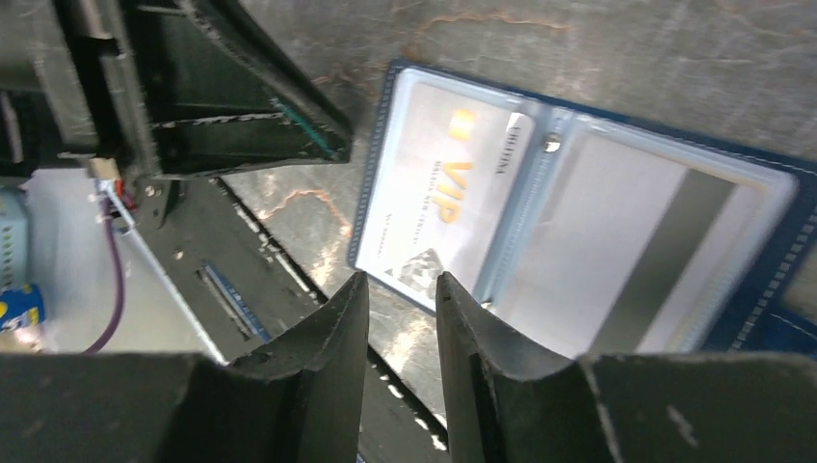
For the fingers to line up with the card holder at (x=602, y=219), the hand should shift 7.1 cm to the right.
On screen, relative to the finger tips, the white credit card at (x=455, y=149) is higher.
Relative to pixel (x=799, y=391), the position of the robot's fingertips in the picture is higher.
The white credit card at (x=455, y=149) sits 6.0 cm from the gripper's fingertips.
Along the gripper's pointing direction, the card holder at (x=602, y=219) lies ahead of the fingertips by 1.5 cm.
